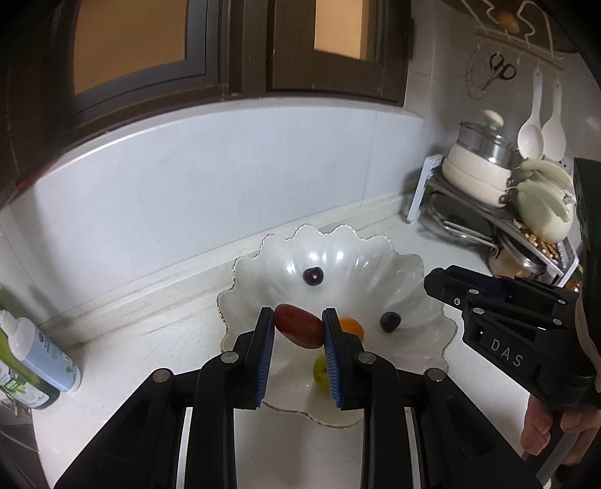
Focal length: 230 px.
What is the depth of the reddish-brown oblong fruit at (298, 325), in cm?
12.2
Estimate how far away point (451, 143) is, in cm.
53.0
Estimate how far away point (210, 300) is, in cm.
32.6
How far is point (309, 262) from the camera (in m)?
0.35
